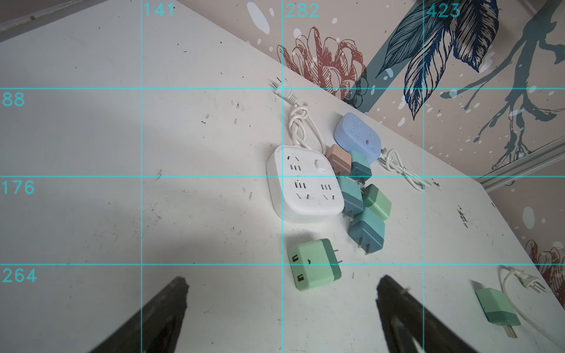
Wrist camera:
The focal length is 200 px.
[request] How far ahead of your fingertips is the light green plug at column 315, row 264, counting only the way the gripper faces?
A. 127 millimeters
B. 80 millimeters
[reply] B.
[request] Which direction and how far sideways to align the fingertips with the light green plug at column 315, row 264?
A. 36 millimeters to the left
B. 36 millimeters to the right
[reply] B.
